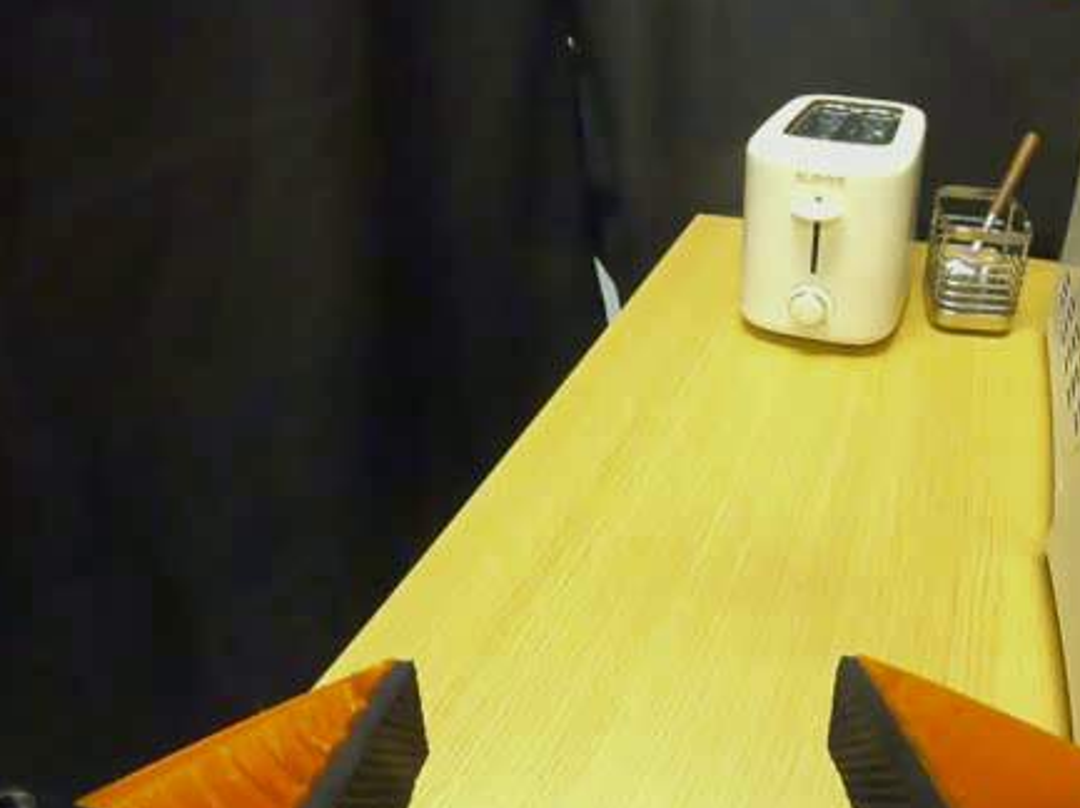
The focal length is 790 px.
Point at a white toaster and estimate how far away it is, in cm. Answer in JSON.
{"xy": [824, 158], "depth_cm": 52.3}
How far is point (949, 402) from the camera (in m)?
0.52
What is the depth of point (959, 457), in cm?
47.0
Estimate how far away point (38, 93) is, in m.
0.33
